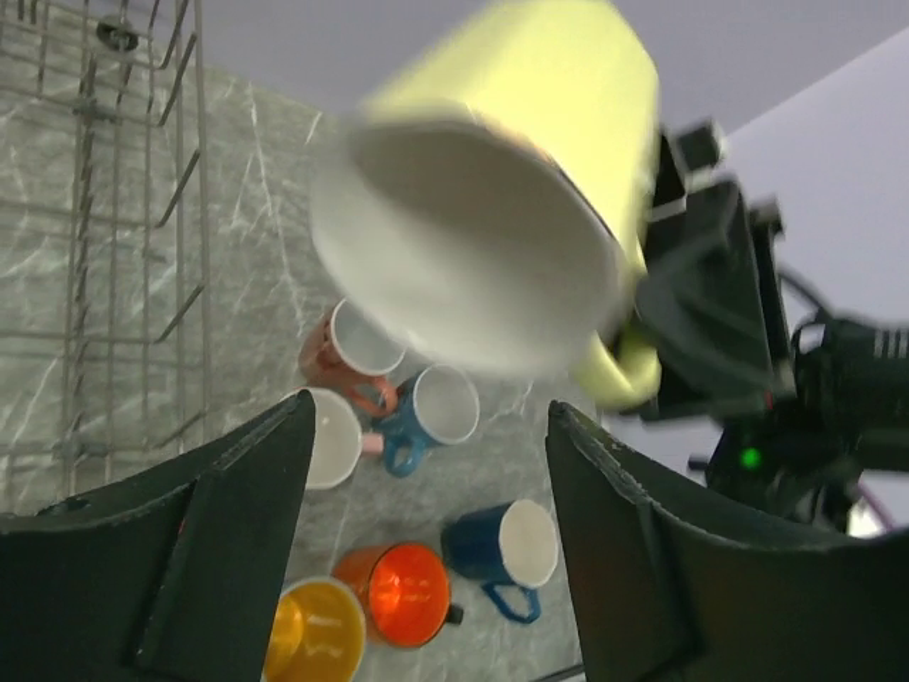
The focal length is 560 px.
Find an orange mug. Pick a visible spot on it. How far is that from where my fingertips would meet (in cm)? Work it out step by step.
Where the fingertips would meet: pixel (430, 410), depth ≈ 14.9 cm
Orange mug: pixel (348, 355), depth ≈ 54.6 cm
Forward = object depth − fingertip depth = 54.6 − 14.9 = 39.7 cm
Right of the fingertips ≈ -9.6 cm
Down from the fingertips ≈ -0.7 cm
Total distance = √(forward² + right² + down²) = √(39.7² + (-9.6)² + (-0.7)²) = 40.9 cm
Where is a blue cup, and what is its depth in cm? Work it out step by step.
Position in the image: (503, 546)
Edge pixels: (468, 512), (546, 581)
Size in pixels = √((546 − 468)² + (581 − 512)²) = 104 px
True size ≈ 10.4 cm
Distance from the camera = focal length × true size / size in pixels = 560 × 10.4 / 104 = 56.0 cm
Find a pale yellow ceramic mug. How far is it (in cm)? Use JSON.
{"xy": [477, 202], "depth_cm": 14.1}
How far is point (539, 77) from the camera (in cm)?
12.6
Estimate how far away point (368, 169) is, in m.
0.133
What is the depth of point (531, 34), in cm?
13.5
